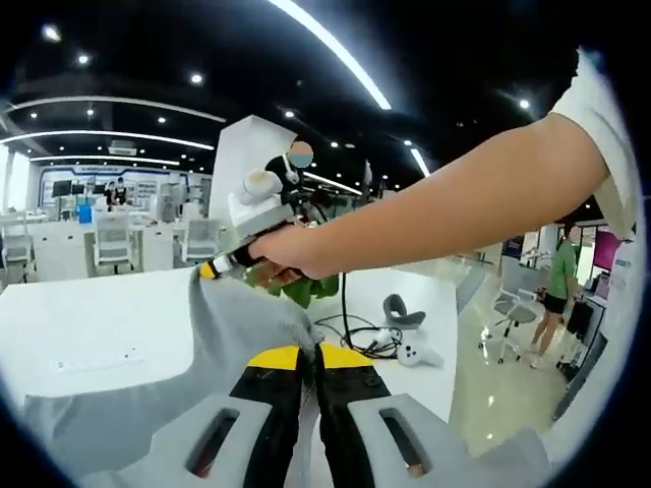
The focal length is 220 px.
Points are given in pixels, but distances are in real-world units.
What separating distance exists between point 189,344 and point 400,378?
521mm

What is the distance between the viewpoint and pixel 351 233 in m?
0.192

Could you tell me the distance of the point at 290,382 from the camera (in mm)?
73

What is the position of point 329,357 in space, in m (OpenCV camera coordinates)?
(0.005, 0.052, 0.093)

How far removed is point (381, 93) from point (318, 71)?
35.92 inches

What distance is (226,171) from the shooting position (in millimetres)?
3268

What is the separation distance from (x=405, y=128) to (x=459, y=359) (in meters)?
3.828

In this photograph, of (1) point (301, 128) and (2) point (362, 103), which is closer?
(2) point (362, 103)

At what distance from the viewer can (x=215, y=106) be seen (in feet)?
9.226

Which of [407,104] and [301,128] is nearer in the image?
[407,104]

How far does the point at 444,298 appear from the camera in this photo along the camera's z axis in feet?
3.412

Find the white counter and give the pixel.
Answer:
(91,315)

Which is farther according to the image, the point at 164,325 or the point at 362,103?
the point at 362,103

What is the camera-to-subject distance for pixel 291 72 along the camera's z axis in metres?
2.211

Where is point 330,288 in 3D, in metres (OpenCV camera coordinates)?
(0.031, 0.117, 0.616)

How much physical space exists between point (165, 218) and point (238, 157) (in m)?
1.511

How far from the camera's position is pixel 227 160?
3.267 m

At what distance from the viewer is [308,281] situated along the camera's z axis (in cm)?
61.4
